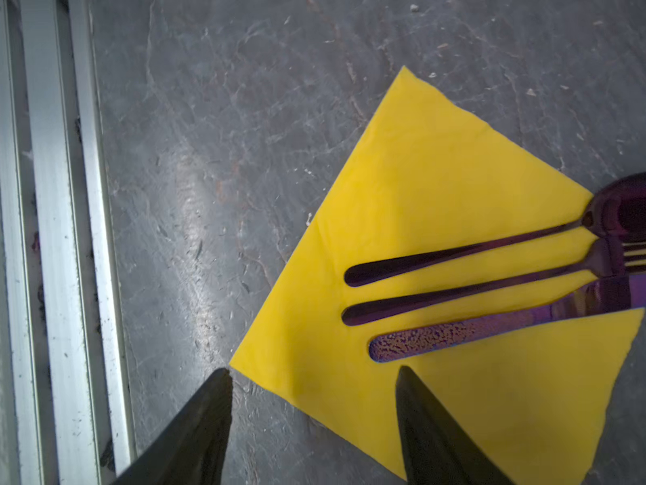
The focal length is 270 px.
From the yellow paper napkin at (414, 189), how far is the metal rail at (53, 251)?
Approximately 0.218 m.
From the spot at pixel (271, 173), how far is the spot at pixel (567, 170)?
Approximately 0.194 m.
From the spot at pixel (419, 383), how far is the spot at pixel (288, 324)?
Approximately 0.090 m.
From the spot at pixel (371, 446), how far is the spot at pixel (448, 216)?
Approximately 0.134 m.
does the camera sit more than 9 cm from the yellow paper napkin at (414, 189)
Yes.
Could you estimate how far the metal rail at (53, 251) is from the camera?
Approximately 0.152 m.
